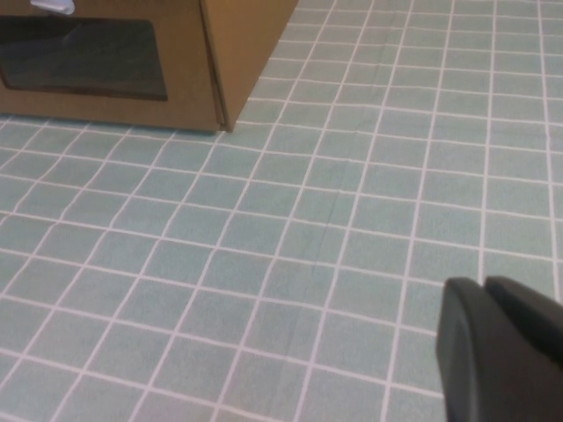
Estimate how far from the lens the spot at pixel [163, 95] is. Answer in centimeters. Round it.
about 52 centimeters
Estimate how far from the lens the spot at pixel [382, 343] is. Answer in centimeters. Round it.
about 36 centimeters
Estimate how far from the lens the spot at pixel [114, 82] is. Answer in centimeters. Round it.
about 52 centimeters
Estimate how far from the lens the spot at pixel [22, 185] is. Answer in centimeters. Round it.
about 51 centimeters
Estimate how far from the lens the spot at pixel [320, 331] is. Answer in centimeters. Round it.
about 37 centimeters
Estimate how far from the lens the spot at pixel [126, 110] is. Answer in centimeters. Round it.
about 54 centimeters
